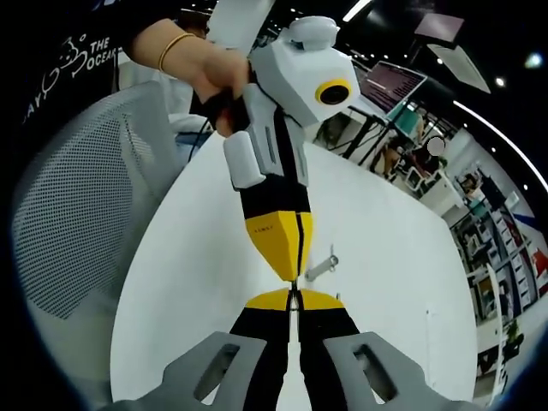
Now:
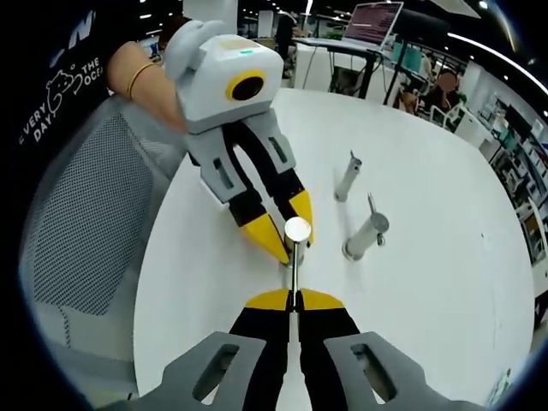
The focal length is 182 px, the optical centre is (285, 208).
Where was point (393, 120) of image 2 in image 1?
[373, 191]
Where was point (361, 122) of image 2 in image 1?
[344, 192]
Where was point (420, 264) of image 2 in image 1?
hidden
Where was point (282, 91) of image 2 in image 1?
hidden
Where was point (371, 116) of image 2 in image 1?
[354, 184]
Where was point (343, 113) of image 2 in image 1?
[330, 178]
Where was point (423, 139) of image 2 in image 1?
[396, 214]
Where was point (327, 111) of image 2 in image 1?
[315, 173]
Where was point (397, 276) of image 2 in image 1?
hidden
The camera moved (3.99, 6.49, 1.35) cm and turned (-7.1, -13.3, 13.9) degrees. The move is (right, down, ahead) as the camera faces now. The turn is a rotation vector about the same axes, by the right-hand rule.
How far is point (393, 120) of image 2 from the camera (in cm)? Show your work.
In image 1: (373, 191)
Lens distortion: too large to triangulate
Depth: about 40.2 cm
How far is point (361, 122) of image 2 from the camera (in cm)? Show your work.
In image 1: (344, 192)
Lens distortion: too large to triangulate
Depth: about 35.9 cm
